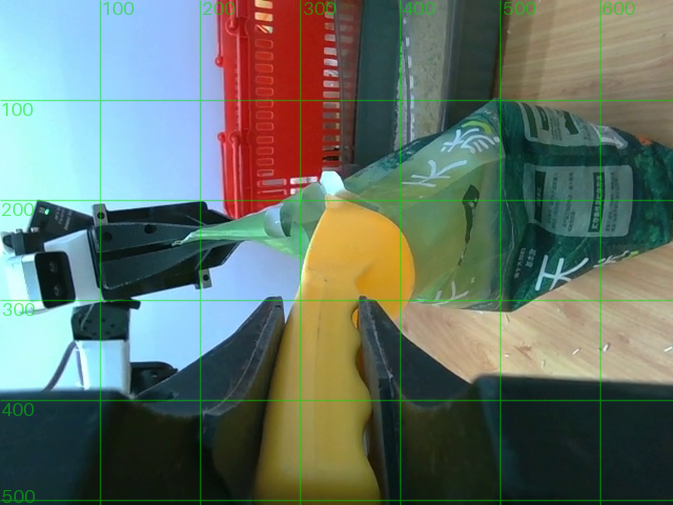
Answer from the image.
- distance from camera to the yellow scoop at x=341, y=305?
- 13 cm.
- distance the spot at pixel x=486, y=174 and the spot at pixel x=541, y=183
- 5 cm.
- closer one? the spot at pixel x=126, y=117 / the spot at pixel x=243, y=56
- The spot at pixel x=243, y=56.
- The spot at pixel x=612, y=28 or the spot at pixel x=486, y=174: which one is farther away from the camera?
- The spot at pixel x=612, y=28.
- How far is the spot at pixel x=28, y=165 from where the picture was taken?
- 83 cm.
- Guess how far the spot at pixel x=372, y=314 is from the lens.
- 12 cm.
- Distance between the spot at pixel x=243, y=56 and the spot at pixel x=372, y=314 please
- 57 cm.
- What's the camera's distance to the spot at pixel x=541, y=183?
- 27 cm.
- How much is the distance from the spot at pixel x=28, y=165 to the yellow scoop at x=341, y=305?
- 93 cm.
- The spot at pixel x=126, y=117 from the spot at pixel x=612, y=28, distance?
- 82 cm.
